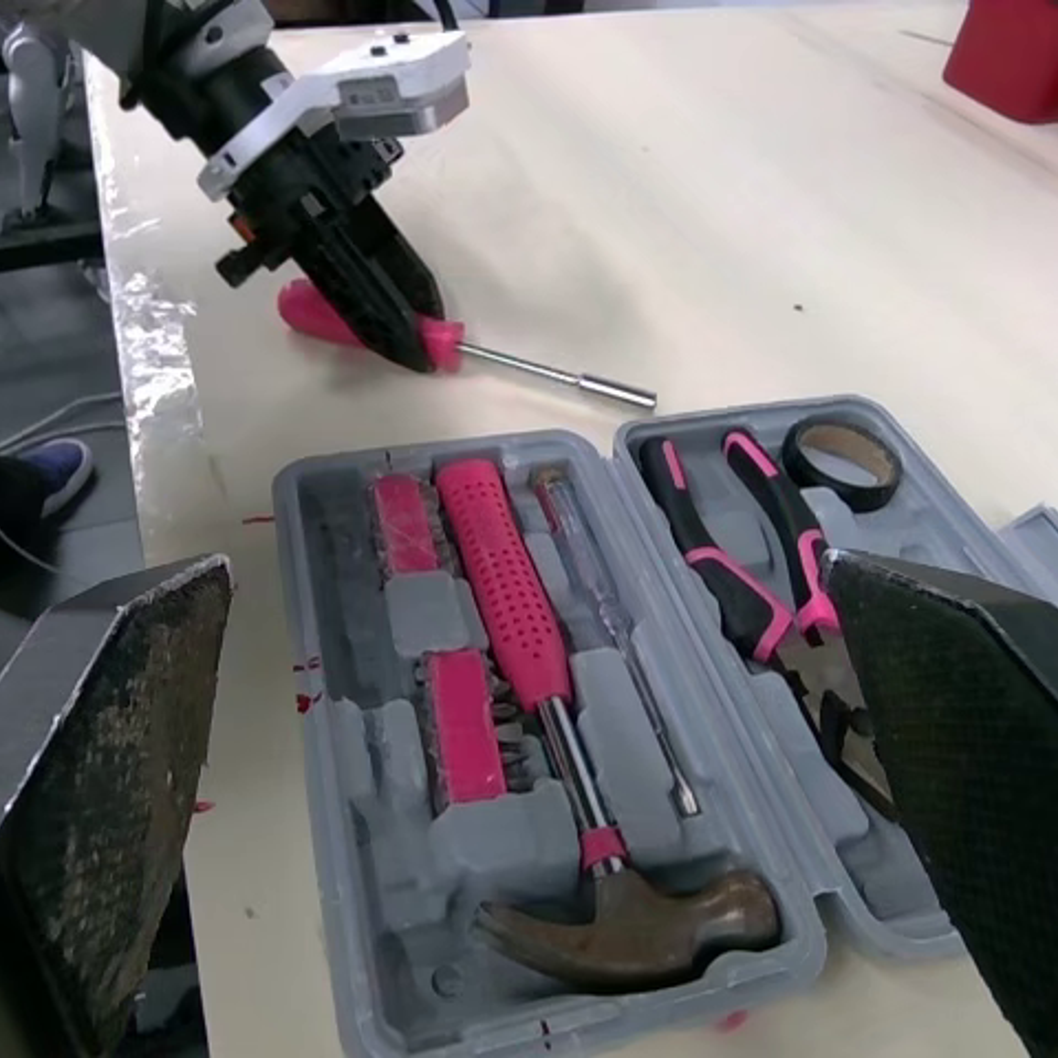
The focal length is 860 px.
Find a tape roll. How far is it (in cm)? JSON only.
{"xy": [854, 446], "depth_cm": 32.6}
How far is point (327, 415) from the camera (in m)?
0.354
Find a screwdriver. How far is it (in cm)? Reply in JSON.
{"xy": [305, 309], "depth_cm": 37.2}
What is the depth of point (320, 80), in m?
0.299
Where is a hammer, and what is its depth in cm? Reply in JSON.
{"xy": [644, 942], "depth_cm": 20.6}
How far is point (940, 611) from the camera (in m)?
0.079
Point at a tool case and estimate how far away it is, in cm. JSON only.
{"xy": [408, 869], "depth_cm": 22.1}
